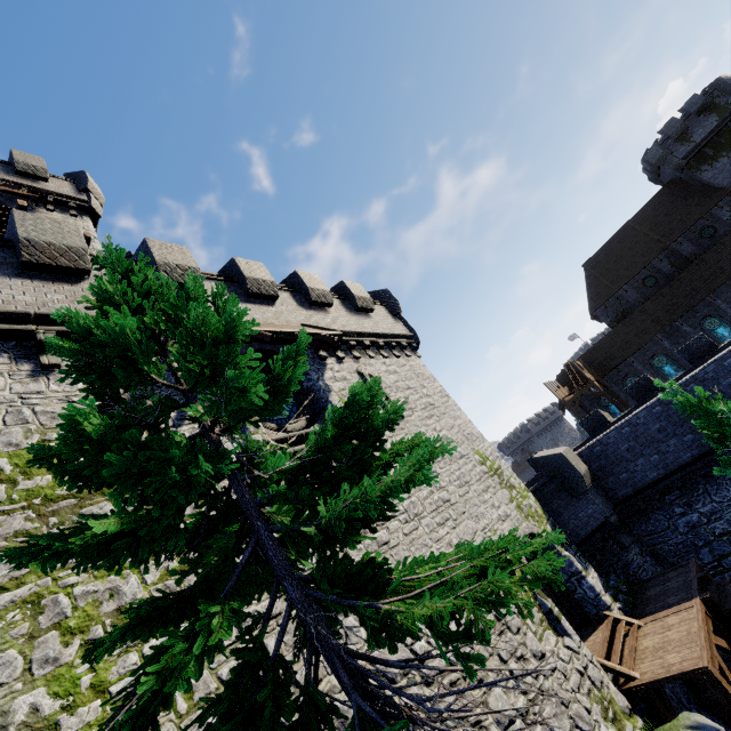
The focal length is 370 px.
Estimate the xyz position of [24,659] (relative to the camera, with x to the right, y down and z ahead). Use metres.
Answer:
(-4.55, 3.92, 4.88)

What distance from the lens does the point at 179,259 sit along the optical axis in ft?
38.1

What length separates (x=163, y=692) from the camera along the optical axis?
2.96 meters

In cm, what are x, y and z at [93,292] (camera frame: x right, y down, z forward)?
(-392, -104, 526)

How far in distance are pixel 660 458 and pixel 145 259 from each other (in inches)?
786

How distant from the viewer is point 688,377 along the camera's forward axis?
15188 mm

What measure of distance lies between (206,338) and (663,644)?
592 inches

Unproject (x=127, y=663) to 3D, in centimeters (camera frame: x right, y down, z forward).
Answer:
(-351, 439, 539)

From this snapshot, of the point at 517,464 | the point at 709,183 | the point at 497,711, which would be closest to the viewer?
the point at 497,711

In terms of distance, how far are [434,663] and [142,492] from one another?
7.25 m

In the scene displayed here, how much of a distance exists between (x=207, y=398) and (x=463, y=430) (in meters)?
13.9

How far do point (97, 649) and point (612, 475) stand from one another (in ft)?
63.8

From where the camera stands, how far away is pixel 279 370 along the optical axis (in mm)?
4961

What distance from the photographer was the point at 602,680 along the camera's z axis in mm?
9930

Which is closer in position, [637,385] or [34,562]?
[34,562]

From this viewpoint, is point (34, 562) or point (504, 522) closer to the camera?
point (34, 562)

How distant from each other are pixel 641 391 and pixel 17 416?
24.8 metres

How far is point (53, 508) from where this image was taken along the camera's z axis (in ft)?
20.2

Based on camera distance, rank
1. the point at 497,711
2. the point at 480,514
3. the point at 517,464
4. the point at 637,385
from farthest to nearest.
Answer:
the point at 517,464
the point at 637,385
the point at 480,514
the point at 497,711

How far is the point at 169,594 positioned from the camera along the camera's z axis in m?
4.14

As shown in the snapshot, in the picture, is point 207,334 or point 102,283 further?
point 102,283

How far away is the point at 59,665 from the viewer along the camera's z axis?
5.02 meters

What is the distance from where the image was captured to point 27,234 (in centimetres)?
880
